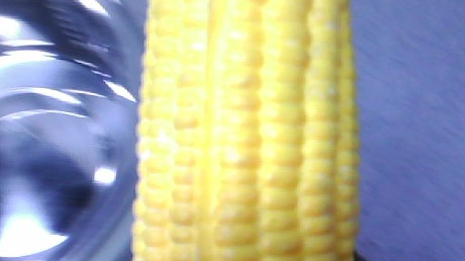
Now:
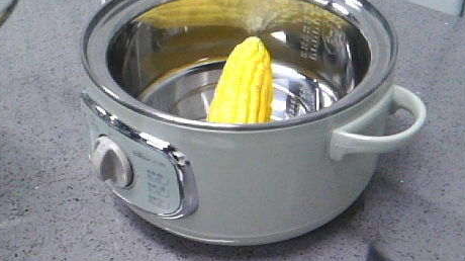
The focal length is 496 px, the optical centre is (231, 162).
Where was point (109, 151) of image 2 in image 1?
out of view
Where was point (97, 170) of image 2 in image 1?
out of view
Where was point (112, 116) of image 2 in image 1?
out of view
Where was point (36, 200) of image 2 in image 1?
out of view
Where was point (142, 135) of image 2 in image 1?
out of view
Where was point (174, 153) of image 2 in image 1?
out of view
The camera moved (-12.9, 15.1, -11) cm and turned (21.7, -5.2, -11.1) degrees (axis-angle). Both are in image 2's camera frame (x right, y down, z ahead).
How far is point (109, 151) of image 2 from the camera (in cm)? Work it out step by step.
In image 1: out of view, so can't triangulate
Depth by eye ≈ 33.6 cm
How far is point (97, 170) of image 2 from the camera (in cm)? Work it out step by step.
In image 1: out of view, so can't triangulate
Depth by eye ≈ 34.5 cm
